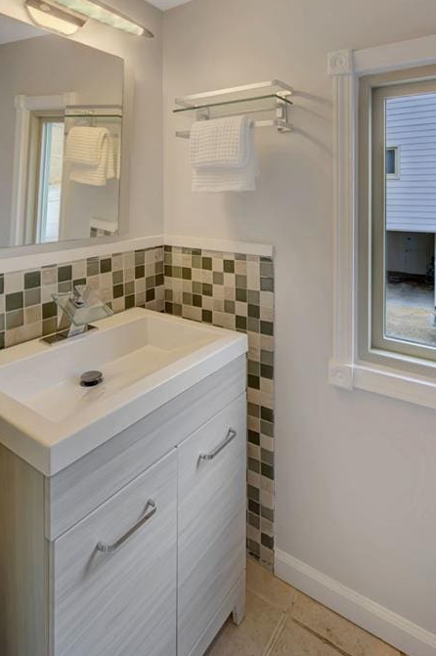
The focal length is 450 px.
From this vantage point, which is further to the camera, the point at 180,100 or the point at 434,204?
the point at 180,100

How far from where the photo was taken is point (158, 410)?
1107mm

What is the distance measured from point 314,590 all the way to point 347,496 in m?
0.43

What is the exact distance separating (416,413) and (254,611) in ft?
3.12

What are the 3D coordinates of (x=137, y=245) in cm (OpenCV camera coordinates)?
(-32, -32, 180)

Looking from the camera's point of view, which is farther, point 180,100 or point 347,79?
point 180,100

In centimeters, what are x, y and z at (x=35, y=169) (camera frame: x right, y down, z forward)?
(-55, -48, 138)

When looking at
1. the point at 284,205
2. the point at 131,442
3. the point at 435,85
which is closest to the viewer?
the point at 131,442

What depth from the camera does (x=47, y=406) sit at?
1.26 meters

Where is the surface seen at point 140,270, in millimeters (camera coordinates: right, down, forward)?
(-310, -230, 1822)

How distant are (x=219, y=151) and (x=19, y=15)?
2.18ft

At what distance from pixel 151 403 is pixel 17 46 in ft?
3.50

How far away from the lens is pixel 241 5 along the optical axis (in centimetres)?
154

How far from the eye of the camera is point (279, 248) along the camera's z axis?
158cm

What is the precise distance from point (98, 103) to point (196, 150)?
373mm

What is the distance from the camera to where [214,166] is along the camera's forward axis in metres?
1.49

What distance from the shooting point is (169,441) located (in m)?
1.15

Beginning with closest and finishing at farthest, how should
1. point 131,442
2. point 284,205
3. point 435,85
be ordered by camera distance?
point 131,442, point 435,85, point 284,205

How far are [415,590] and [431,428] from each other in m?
0.55

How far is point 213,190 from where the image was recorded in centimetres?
153

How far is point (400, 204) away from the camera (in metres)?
1.37

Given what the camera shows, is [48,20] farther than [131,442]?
Yes

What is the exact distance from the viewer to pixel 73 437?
89 centimetres
